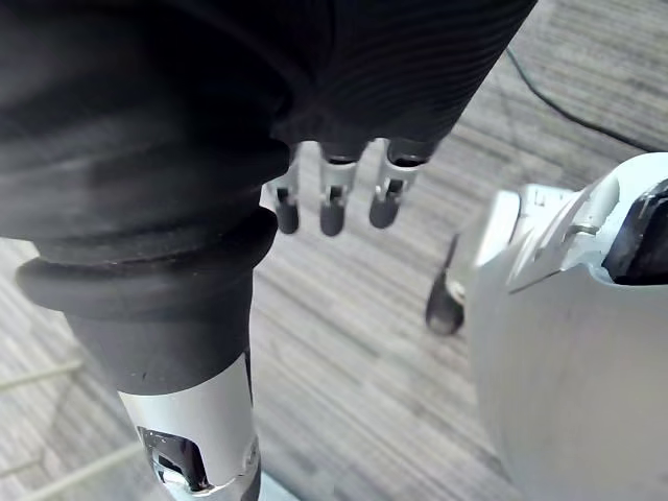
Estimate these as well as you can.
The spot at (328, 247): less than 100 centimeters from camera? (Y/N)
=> Y
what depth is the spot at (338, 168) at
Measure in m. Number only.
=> 0.154
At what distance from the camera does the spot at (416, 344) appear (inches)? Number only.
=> 23.0
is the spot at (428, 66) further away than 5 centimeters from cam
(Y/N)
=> Y
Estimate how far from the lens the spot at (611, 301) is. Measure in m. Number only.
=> 0.126
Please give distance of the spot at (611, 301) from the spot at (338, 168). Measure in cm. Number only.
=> 12.8
